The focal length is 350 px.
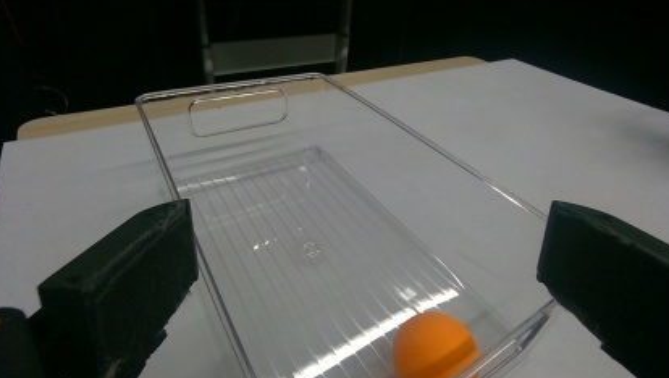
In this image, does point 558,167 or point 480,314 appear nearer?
point 480,314

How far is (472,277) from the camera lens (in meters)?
0.247

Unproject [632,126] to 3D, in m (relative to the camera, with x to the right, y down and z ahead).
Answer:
(0.417, -0.087, 0.484)

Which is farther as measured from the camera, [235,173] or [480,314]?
[235,173]

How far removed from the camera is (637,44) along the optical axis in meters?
0.660

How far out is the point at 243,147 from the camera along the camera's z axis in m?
0.351

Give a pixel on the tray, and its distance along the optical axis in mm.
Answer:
[317, 230], 273 mm

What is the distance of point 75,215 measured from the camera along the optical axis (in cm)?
27.1

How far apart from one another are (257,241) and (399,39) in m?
1.934

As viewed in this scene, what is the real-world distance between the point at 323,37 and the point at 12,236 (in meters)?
2.027

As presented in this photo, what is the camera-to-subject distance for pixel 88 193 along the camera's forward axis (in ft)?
0.956

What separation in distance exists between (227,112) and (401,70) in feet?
1.403

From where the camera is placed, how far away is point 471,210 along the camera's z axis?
8.94 inches

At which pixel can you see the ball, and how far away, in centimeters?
(435, 348), 16.1 centimeters

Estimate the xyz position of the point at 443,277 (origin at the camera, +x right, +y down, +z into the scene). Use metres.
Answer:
(0.077, 0.062, 0.247)

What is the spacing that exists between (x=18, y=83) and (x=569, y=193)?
136.7 centimetres

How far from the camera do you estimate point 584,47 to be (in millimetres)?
749

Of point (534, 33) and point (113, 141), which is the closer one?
point (113, 141)

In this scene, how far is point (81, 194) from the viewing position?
0.290m
